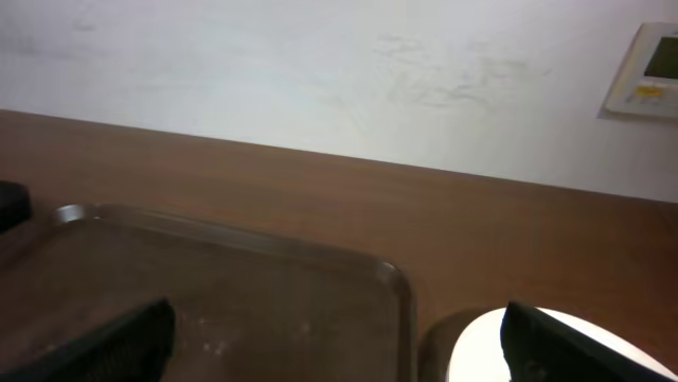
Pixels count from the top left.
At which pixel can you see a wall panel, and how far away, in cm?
(643,70), 49.9 centimetres

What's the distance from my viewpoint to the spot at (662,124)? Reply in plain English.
53.8 centimetres.

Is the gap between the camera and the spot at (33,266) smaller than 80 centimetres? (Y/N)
Y

